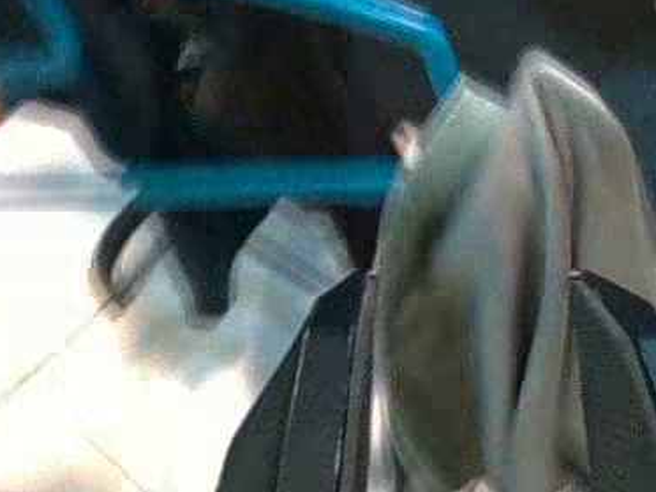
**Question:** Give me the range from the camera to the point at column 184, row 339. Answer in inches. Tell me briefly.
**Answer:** Measured from the camera, the point at column 184, row 339 is 38 in away.

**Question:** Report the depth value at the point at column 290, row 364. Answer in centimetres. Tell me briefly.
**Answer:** The camera sees the point at column 290, row 364 at a depth of 9 cm.

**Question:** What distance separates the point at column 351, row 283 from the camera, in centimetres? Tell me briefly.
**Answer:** Looking through the camera, the point at column 351, row 283 is about 10 cm away.

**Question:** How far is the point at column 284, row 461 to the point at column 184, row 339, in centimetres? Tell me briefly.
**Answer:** Straight-line distance, the point at column 284, row 461 to the point at column 184, row 339: 91 cm.

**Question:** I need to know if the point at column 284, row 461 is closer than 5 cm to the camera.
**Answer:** no

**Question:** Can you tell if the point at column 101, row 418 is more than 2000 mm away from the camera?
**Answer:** no

